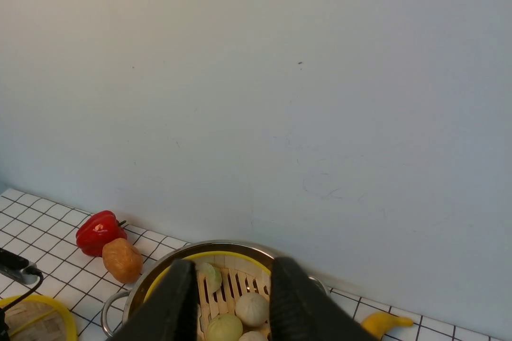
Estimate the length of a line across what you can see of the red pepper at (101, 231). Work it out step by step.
Physical span: about 8.5 cm
Endpoints: (79, 247), (117, 221)
Apparent span = sqrt((117 - 79)^2 + (247 - 221)^2) = 46 px
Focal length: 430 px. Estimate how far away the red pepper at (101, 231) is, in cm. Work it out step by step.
Depth = focal length * physical span / apparent span = 430 * 8.5 / 46 = 79.5 cm
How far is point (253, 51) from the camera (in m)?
0.558
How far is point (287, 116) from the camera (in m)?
0.593
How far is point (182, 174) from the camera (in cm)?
75.8
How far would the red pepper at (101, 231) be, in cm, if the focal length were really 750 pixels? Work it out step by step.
Depth = focal length * physical span / apparent span = 750 * 8.5 / 46 = 138.6 cm
